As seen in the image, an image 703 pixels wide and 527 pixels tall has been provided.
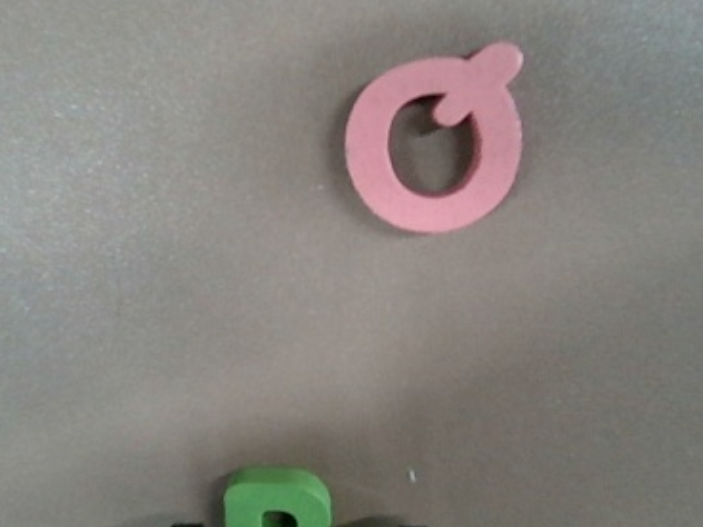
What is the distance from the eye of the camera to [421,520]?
16.0 centimetres

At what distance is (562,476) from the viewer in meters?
0.157

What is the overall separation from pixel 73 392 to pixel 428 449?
0.077 meters

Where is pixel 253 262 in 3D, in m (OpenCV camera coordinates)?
(-0.020, 0.000, 0.152)

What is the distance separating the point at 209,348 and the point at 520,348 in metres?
0.065

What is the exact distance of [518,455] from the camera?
0.514 feet

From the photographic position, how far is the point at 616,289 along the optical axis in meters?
0.151

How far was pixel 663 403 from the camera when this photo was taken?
0.154 metres

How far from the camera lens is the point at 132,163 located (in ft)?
0.489

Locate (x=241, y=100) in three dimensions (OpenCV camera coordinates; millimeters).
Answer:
(-22, -32, 147)

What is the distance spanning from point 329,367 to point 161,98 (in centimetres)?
6.4

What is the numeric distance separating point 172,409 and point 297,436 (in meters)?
0.027

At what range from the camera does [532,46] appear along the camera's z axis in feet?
0.474

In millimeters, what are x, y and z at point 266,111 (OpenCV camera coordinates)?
(-17, -30, 147)

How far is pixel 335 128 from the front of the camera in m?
0.147

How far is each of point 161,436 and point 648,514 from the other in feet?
0.353

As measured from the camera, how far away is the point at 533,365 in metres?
0.154

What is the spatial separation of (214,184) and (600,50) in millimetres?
79
